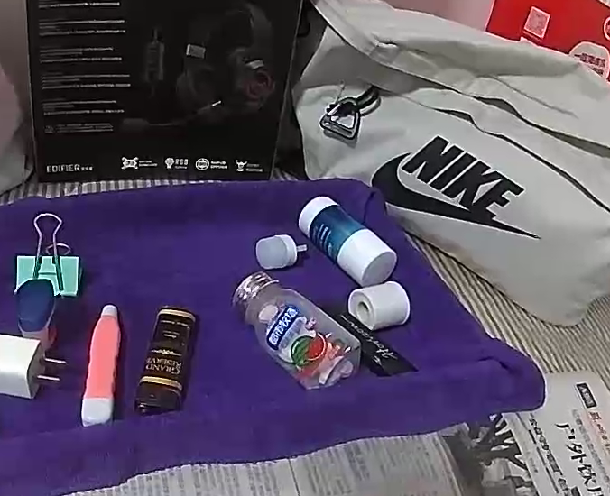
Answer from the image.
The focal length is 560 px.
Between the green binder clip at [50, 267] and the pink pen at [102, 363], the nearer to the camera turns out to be the pink pen.
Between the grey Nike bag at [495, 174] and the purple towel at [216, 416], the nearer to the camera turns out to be the purple towel.
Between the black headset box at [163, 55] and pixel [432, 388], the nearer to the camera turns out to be pixel [432, 388].
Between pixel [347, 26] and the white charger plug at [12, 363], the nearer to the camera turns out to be the white charger plug at [12, 363].
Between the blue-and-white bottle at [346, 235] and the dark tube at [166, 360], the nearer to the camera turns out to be the dark tube.
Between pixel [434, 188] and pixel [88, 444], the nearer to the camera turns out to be pixel [88, 444].
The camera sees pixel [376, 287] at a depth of 370 mm.
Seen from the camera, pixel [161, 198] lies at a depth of 400 mm.
